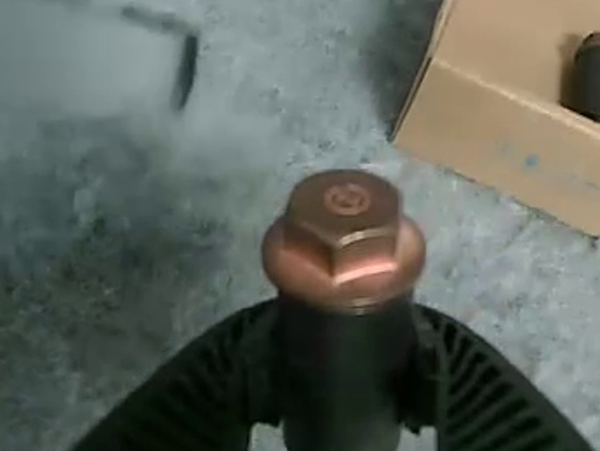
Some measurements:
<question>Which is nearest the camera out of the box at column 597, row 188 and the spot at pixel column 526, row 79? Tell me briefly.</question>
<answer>Looks like the box at column 597, row 188.</answer>
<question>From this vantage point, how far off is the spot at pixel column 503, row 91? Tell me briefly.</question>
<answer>That's 23 centimeters.</answer>
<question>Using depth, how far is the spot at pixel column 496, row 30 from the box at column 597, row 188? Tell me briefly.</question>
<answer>Estimated: 10 centimeters.</answer>
